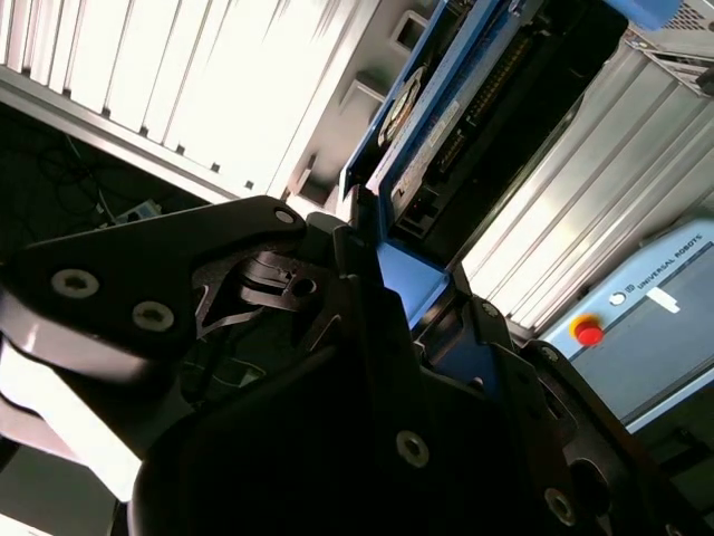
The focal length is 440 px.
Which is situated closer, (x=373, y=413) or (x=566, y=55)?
(x=373, y=413)

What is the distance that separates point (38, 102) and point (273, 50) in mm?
249

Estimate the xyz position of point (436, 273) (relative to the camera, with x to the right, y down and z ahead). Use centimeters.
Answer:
(2.4, 0.2, 13.2)

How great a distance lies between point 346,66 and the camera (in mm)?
417

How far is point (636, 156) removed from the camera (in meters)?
0.457

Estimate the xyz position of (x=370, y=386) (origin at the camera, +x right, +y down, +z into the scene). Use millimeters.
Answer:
(3, 21, 75)

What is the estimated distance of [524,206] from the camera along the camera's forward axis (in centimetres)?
48.8

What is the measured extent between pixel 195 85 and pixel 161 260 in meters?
0.410

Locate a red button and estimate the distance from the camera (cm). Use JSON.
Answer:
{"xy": [587, 331], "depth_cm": 50.7}

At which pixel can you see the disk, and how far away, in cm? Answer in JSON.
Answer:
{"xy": [446, 124], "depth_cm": 12.6}

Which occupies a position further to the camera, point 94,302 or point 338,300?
point 338,300

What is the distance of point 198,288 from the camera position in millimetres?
90

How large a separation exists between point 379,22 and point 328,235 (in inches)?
13.64

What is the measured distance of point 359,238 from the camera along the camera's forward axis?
121 mm

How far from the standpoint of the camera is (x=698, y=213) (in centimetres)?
47.1

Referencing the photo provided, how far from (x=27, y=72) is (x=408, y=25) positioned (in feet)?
1.219

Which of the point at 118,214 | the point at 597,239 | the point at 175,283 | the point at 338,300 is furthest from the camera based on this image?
the point at 118,214

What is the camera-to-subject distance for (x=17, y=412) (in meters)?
0.077

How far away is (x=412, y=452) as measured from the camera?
69mm
